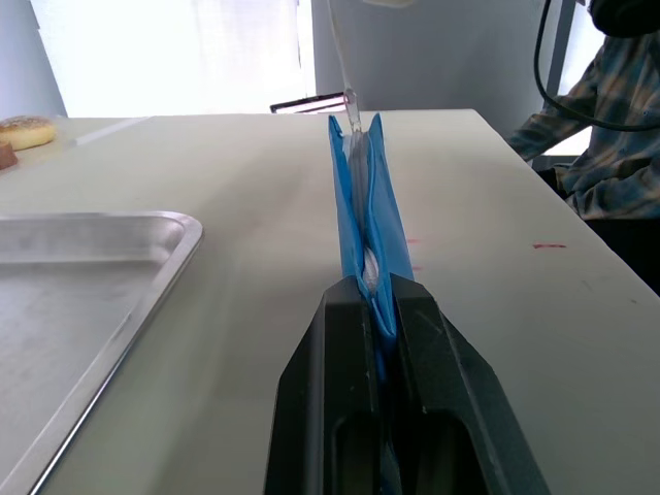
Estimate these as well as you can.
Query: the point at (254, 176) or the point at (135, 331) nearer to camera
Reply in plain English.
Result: The point at (135, 331) sits closer.
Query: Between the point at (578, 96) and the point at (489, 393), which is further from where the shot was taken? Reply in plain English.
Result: The point at (578, 96) is the more distant one.
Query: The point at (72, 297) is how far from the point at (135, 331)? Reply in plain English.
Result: It comes to 100 millimetres.
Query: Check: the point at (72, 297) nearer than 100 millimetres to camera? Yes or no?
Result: No.
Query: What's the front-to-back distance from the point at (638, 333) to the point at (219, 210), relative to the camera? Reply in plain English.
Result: The point at (219, 210) is farther by 163 millimetres.
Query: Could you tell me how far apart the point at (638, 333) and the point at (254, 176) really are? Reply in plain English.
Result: Looks like 350 millimetres.
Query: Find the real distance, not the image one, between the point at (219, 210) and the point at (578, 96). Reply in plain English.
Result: I'd say 970 millimetres.
